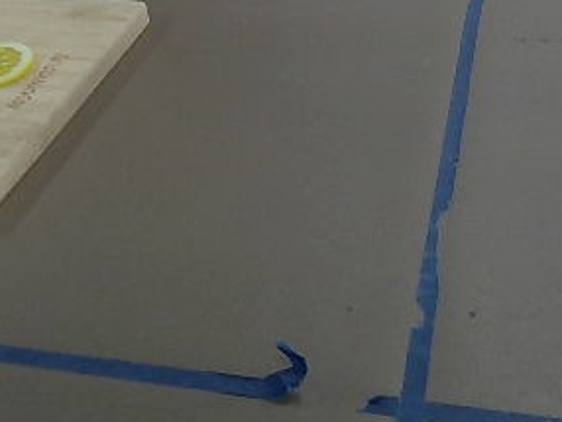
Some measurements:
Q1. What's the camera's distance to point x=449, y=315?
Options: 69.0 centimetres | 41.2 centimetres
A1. 41.2 centimetres

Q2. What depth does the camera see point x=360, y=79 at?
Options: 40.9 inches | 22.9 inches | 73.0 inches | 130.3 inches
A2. 22.9 inches

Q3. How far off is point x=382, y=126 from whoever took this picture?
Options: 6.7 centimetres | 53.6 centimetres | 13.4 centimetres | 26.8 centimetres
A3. 53.6 centimetres

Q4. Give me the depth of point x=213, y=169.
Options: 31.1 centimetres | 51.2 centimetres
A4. 51.2 centimetres

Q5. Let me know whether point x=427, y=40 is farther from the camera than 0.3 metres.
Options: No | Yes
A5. Yes

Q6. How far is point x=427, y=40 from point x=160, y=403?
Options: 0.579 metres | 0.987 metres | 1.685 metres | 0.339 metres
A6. 0.339 metres

